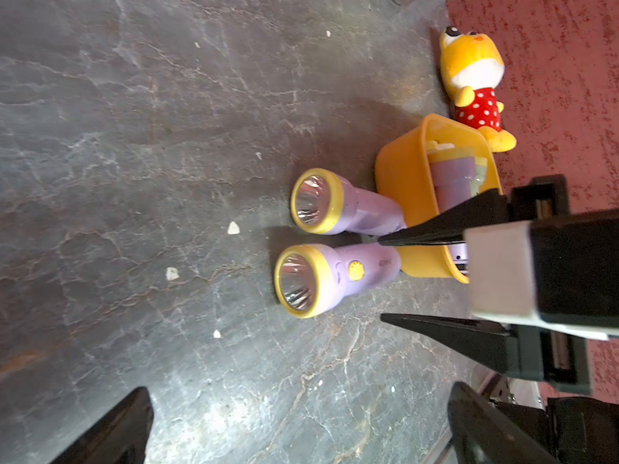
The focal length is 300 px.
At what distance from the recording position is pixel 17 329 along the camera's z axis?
0.12 meters

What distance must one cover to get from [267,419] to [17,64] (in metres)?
0.22

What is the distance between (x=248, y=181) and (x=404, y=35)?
1.306 feet

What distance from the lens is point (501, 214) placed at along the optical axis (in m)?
0.17

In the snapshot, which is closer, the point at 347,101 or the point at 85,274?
the point at 85,274

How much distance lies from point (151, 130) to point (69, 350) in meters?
0.11

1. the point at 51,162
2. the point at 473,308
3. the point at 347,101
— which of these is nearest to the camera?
the point at 473,308

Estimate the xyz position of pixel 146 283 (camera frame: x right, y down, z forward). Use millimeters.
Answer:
(-87, 26, 155)

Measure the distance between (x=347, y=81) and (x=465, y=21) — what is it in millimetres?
561

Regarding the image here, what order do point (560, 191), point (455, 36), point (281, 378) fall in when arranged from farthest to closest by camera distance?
point (455, 36) → point (281, 378) → point (560, 191)

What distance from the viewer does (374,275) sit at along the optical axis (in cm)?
23.6

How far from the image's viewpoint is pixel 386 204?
0.27 m

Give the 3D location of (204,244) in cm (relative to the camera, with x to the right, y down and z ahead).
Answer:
(-6.5, 0.7, 18.2)

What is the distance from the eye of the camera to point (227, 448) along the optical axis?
0.560 ft

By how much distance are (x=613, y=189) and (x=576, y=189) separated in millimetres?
48

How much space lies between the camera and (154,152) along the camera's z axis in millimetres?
170

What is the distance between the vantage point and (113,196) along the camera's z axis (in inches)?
5.96

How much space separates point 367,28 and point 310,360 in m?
0.37

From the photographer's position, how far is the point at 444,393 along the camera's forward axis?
362 millimetres

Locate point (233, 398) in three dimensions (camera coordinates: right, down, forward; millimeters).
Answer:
(-46, 94, 178)

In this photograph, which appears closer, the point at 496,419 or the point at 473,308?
the point at 496,419

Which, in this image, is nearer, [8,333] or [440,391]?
[8,333]

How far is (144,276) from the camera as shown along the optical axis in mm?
156
